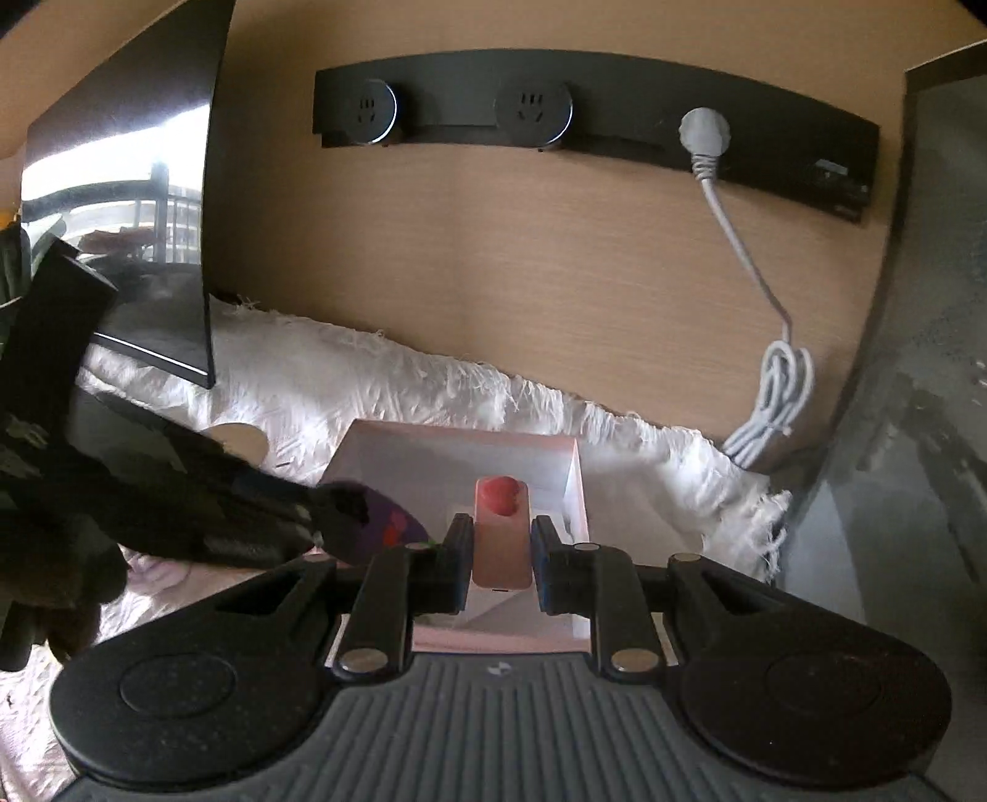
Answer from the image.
(1) Locate a monitor and estimate the distance from the camera (cm). If it isn't there, say "None".
Solution: [142, 204], 32.7 cm
